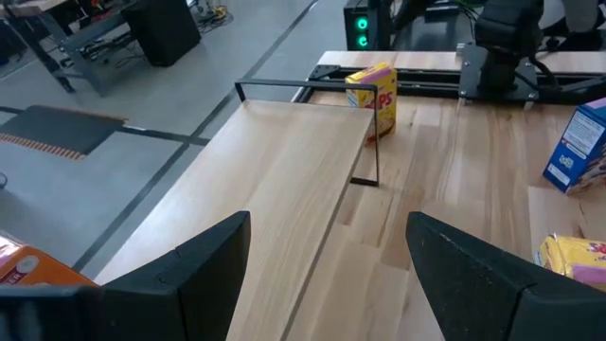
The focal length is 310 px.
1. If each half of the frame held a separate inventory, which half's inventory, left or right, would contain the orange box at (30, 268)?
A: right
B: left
B
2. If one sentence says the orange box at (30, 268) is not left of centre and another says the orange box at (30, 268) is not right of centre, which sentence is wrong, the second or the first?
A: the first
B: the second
A
